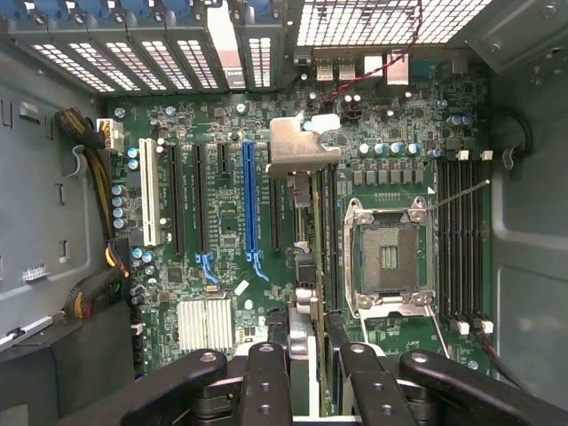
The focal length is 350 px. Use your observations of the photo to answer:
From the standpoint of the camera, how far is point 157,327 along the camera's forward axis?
295mm

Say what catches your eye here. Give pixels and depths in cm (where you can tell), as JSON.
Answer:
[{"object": "motherboard", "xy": [231, 222], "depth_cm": 29.4}, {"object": "graphics card", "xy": [306, 266]}, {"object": "processor socket", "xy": [390, 256], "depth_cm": 29.8}]

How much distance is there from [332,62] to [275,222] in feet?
0.449

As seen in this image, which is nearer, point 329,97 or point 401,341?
point 329,97

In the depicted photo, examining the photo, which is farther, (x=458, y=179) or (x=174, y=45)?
(x=458, y=179)

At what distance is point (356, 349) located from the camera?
11.2cm

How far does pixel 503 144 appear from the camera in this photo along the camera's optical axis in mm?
286

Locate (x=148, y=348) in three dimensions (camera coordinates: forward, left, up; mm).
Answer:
(295, 114, -111)

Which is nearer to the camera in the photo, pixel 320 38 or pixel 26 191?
pixel 26 191

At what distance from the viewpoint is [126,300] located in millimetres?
275

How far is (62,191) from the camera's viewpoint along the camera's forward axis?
0.771ft

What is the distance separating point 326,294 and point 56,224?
20.7 centimetres

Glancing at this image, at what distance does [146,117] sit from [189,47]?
103mm

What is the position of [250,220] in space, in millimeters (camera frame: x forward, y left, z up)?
(288, 27, -3)

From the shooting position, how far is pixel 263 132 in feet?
0.960

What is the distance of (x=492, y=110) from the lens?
0.295 metres

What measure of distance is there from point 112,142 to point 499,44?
0.281 m

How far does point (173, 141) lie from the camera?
29.1 centimetres
